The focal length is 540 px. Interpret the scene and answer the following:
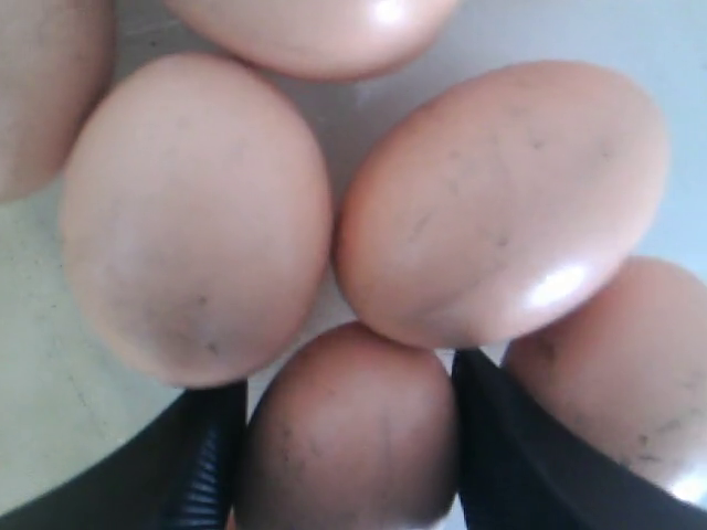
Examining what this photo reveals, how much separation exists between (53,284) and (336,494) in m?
0.078

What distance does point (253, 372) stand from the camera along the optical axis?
8.5cm

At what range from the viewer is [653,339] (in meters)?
0.086

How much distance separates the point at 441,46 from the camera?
0.110 meters

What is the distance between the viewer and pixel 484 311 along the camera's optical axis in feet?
0.251

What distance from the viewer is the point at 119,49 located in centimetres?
10.5

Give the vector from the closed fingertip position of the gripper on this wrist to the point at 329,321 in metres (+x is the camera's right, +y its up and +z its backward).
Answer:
(-0.005, 0.013, -0.009)

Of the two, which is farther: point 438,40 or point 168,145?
point 438,40

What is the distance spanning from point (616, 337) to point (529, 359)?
0.049 ft

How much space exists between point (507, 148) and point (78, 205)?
0.058m

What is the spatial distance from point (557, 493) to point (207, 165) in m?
0.061

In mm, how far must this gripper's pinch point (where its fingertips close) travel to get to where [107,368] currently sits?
57

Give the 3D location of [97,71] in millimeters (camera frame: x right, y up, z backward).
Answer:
(-37, 25, -79)

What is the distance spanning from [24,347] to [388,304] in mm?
90

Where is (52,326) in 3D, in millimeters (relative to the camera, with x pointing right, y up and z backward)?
(-67, -18, -122)

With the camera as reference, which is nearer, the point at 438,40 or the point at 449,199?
the point at 449,199

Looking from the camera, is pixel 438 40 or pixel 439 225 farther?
pixel 438 40

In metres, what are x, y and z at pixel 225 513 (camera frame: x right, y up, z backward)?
(-0.023, -0.049, -0.100)

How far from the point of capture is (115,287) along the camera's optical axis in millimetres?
73

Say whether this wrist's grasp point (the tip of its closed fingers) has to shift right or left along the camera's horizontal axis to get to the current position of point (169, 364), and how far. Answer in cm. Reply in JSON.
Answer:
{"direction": "left", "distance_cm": 2.5}

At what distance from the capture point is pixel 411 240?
76 millimetres

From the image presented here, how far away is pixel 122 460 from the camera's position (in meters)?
0.076

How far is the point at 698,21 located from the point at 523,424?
90 millimetres

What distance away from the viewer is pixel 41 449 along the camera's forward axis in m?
0.132
